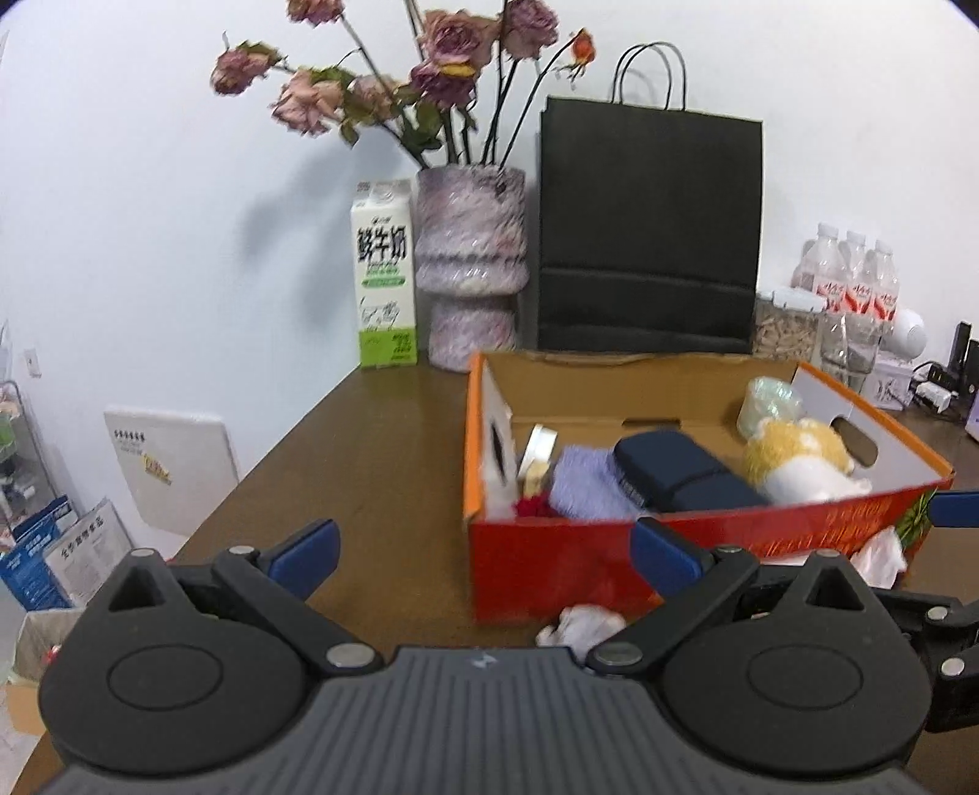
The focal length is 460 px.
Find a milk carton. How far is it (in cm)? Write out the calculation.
Location: (385, 275)
Edges: (354, 275), (413, 272)
Size in the image = √((413 − 354)² + (275 − 272)²) = 59 px
True size ≈ 7.1 cm
Distance = focal length × true size / size in the image = 460 × 7.1 / 59 = 55.4 cm
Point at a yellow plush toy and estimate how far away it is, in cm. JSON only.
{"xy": [795, 455], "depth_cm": 25.4}
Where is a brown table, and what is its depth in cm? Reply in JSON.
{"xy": [367, 440], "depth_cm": 39.3}
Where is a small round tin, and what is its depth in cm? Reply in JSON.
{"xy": [538, 443], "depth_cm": 31.1}
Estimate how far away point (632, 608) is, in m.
0.20
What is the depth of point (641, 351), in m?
0.50
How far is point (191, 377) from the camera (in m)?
0.75
